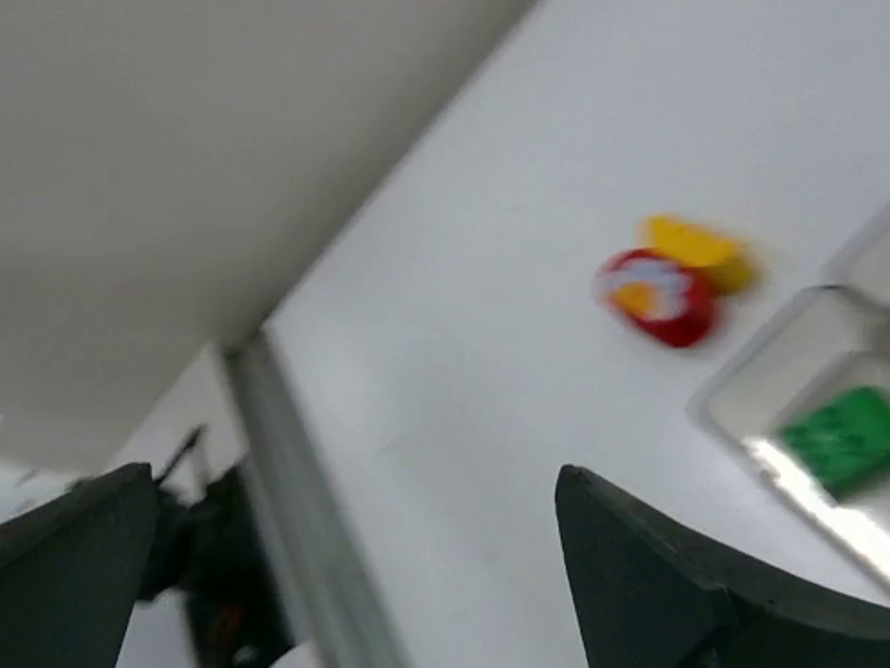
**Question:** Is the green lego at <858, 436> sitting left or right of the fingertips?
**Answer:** right

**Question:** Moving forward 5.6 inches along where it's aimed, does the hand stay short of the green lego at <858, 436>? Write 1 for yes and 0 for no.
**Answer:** 0

